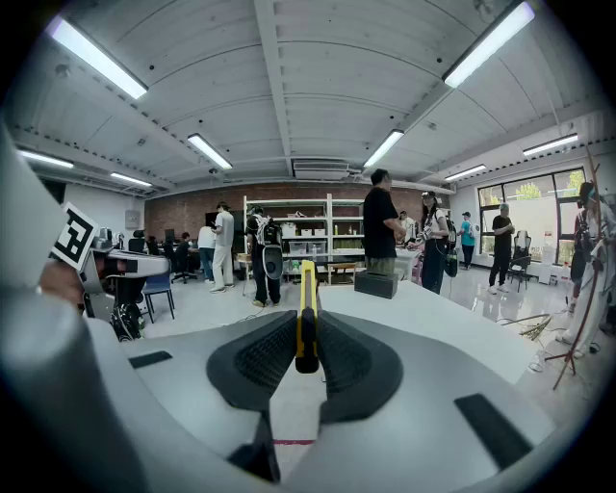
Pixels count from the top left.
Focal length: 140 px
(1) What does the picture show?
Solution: A fisheye view of a gripper holding a yellow and black object, with people, shelves, tables and a brick wall in a bright room behind it.
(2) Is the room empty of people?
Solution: No, several people are there.
(3) Say which is nearer to the lens: the spot at pixel (388, 247) or the spot at pixel (279, 174).
Solution: spot at pixel (388, 247)
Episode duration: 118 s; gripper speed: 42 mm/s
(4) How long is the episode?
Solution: 118 s
(5) depth from camera for the point at (376, 282)
Give it in m. Leave out the unit.
Solution: 0.6
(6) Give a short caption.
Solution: A gripper holds a yellow and black tool in a busy workshop.
(7) How far off is the spot at pixel (423, 131) from whoever took this picture (m)? Leave out the unit.
Solution: 1.7
